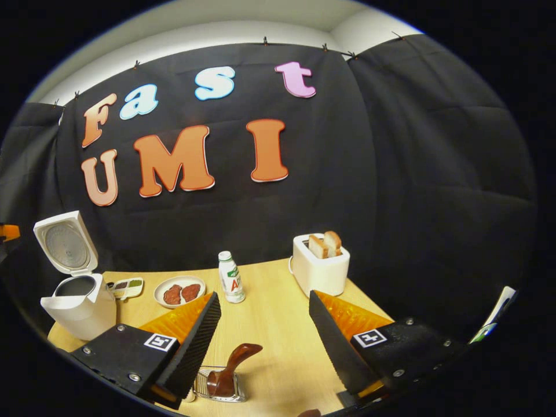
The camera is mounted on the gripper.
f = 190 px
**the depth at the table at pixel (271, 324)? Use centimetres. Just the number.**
39.0

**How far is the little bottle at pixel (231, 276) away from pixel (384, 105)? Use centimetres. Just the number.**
104.5

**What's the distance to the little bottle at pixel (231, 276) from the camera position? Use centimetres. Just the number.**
47.6

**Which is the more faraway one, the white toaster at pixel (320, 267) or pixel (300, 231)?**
pixel (300, 231)

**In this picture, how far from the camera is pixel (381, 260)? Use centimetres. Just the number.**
80.9

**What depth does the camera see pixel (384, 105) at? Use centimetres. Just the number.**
66.3

